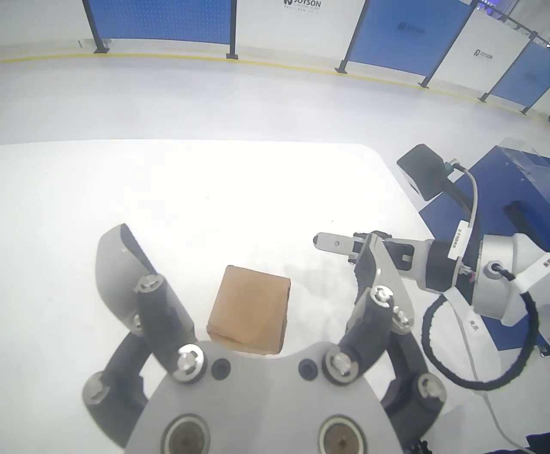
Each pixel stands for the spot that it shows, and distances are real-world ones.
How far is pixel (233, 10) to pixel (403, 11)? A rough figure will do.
approx. 2.0 metres

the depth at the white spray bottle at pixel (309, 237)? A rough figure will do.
white spray bottle not visible

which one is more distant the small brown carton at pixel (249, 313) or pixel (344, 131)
pixel (344, 131)

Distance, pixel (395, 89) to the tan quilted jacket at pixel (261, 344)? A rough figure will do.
no tan quilted jacket visible

